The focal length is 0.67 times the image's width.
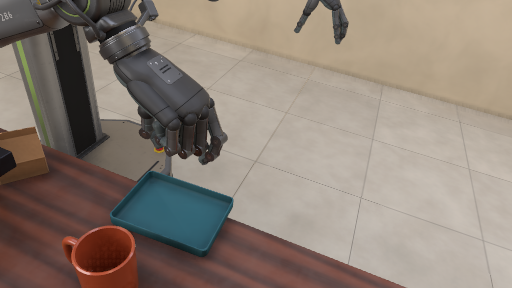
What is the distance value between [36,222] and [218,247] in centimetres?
30.6

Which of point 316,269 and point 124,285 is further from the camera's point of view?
point 316,269

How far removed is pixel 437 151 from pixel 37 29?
2.35 meters

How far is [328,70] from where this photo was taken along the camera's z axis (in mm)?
3079

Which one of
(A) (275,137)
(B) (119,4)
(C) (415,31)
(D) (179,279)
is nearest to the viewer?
(B) (119,4)

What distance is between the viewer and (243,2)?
3039 mm

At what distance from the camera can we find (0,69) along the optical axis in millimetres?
2391

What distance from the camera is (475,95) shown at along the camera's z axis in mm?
2761

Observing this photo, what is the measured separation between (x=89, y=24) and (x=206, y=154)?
22.5 cm

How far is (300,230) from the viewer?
1.60m

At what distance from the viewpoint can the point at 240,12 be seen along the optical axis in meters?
3.10

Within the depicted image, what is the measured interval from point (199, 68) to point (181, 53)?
1.014ft

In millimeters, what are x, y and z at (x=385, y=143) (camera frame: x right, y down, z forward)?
(843, -3, 2265)

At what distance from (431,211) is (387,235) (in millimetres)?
347

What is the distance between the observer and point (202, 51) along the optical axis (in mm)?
3061

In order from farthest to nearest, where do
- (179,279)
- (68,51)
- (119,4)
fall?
(68,51), (179,279), (119,4)

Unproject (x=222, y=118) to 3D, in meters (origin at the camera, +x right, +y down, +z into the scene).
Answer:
(-0.217, -0.165, 2.257)

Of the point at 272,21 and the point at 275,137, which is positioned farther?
the point at 272,21

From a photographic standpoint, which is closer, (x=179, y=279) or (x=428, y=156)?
(x=179, y=279)

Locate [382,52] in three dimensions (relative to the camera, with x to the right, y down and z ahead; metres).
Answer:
(1.033, -0.747, 2.843)

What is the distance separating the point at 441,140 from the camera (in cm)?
238.3

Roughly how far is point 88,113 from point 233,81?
1.43 meters

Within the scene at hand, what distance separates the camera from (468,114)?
9.002ft
